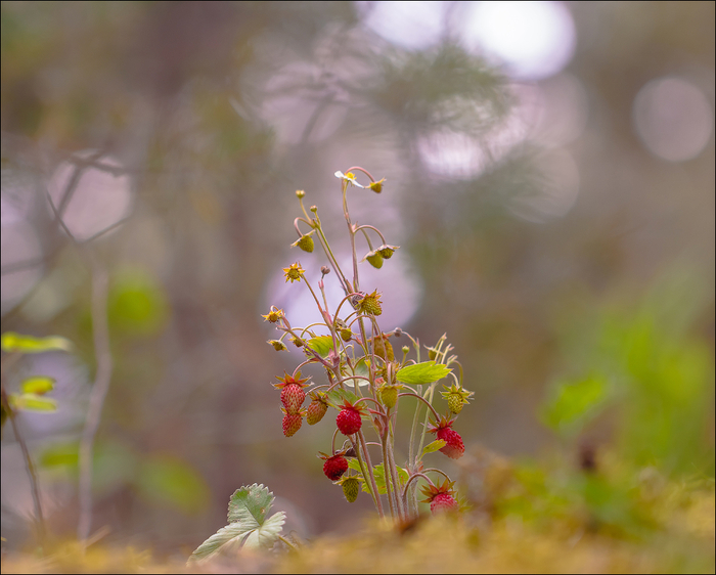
- depth of the green leaf seen at (245, 523)
No need to be exact. Answer in a sentence.
- The depth at the green leaf seen at (245, 523) is 243 millimetres.
- The wild strawberry plant seen at (357, 391) is how far from the camera? No need to be exact. Answer in a sentence.
- From the lens, the wild strawberry plant seen at (357, 391) is about 263 millimetres away.
- Where along the depth axis is the surface at (633, 352), counting from the camera? No need to be exact. Answer in a sentence.
- In camera coordinates, the surface at (633, 352) has a depth of 245 millimetres.
- Estimate the distance between the camera and the surface at (679, 377). No need to be exact. Answer in a sentence.
- From the lens, the surface at (679, 377) is about 228 millimetres away.
